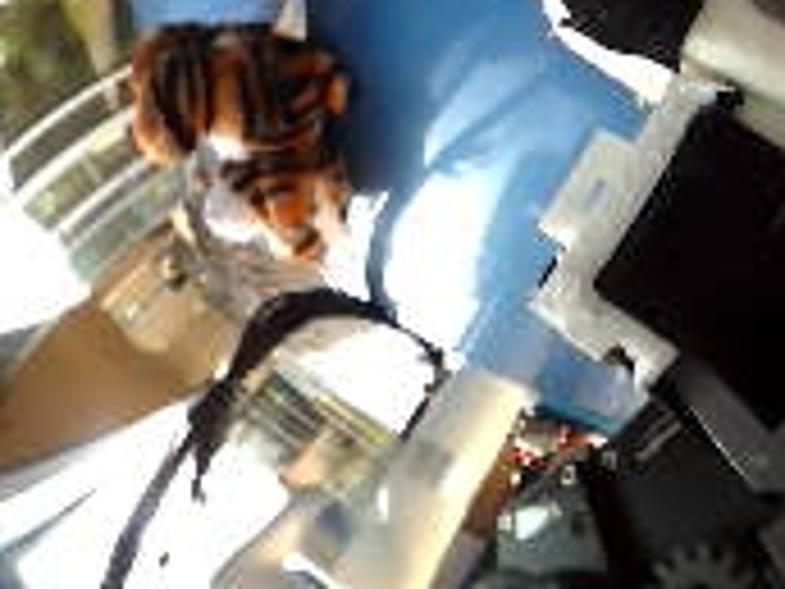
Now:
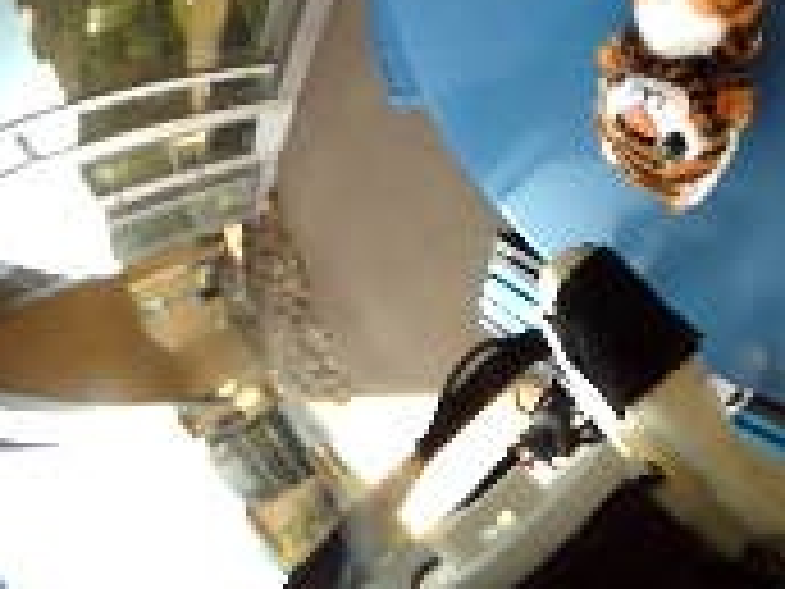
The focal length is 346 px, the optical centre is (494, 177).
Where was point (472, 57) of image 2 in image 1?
hidden
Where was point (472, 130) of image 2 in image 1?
hidden
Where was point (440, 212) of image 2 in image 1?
hidden
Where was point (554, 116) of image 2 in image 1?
hidden
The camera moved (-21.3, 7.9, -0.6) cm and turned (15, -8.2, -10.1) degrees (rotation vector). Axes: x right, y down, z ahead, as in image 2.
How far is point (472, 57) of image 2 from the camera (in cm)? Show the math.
Same point in image 1: hidden, so can't triangulate
Estimated depth ≈ 35.0 cm
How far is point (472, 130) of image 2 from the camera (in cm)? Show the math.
Same point in image 1: hidden, so can't triangulate
Estimated depth ≈ 38.1 cm
